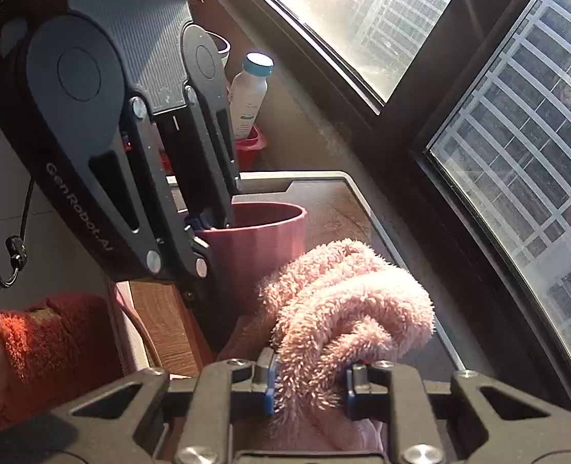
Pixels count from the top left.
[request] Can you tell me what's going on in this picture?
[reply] A gripper holds a fluffy pink cloth in front of a reddish-pink cup, with a second black gripper at the cup and dark-framed windows alongside.
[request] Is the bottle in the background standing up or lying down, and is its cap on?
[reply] Upright, with its cap on
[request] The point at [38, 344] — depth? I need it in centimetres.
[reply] approx. 31.5 centimeters
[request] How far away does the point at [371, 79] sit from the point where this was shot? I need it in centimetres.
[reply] approx. 54.6 centimeters
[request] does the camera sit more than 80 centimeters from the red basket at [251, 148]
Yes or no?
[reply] no
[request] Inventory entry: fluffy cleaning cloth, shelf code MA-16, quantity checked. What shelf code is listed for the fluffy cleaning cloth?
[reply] MA-16
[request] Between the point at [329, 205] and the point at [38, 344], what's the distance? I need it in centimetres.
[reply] approx. 33.7 centimeters
